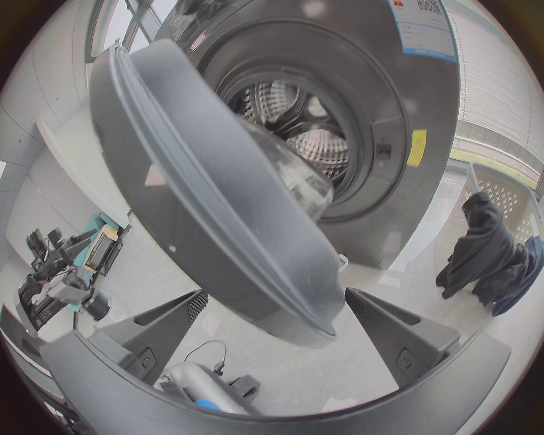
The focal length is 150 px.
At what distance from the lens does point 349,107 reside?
0.154 meters

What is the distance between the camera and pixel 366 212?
0.288 m

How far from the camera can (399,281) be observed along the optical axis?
0.405m

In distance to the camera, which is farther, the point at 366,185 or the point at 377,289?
the point at 377,289

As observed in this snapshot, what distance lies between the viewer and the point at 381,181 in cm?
21.3

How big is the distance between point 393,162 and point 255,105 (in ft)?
1.787

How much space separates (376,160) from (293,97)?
401mm

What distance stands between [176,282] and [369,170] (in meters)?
1.080

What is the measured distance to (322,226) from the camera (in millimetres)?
418

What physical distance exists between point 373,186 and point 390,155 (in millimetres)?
71

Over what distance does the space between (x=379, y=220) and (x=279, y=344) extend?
52.5 centimetres

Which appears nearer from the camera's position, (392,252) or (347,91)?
(347,91)

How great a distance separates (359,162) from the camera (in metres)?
0.212

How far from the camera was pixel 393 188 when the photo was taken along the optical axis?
0.679ft

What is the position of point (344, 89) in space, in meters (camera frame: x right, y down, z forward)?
(0.091, -0.162, 0.137)

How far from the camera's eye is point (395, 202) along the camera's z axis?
0.731 ft

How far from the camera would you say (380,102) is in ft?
0.411

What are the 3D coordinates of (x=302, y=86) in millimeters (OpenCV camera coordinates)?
(41, -181, 159)

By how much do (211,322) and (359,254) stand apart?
69.8cm

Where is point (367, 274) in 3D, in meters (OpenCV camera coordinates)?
(0.356, 0.215, 0.473)

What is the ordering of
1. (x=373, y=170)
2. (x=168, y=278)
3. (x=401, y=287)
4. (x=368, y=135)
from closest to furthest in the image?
(x=368, y=135)
(x=373, y=170)
(x=401, y=287)
(x=168, y=278)

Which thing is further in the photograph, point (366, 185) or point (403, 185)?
point (366, 185)

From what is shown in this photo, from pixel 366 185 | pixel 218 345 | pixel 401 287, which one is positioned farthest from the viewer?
pixel 218 345
